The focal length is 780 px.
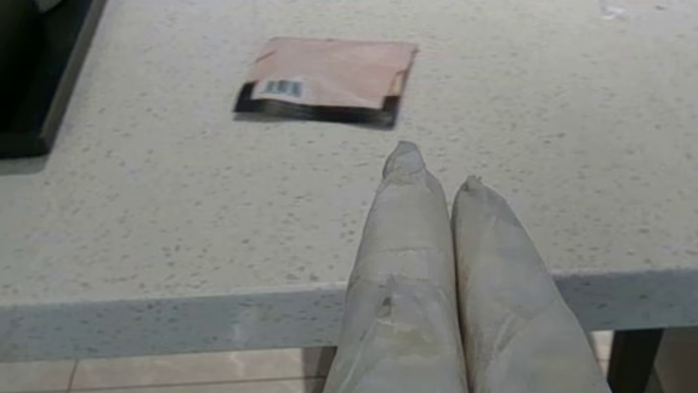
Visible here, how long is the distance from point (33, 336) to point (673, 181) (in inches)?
12.00

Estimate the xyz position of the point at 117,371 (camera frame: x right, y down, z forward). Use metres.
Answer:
(-0.414, 0.315, 1.393)

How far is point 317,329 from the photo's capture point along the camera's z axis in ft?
1.126

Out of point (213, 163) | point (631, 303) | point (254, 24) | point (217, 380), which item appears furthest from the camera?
point (217, 380)

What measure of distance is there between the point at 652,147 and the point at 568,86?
0.065m

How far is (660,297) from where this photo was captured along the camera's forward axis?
0.338 meters

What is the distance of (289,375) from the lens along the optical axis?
4.490 ft

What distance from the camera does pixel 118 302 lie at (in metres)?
0.334

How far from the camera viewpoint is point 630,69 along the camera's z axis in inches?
17.72

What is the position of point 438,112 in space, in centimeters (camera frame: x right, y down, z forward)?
(4.9, -4.5, 42.7)

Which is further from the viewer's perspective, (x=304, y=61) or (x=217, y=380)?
(x=217, y=380)

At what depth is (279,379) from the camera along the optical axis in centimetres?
135.8

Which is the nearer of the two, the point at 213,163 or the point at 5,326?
the point at 5,326

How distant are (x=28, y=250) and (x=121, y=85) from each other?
138 millimetres

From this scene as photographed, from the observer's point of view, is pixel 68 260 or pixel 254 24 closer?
pixel 68 260

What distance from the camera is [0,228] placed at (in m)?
0.376

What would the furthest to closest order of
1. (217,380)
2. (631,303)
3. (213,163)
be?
(217,380) > (213,163) > (631,303)

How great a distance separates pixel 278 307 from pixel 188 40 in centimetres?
23.3

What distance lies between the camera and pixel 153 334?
13.50 inches

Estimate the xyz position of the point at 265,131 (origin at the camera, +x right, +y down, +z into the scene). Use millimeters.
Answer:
(-44, -34, 423)

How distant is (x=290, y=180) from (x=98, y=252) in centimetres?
9.7

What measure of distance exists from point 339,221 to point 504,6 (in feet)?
0.742

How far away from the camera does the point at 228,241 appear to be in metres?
0.359
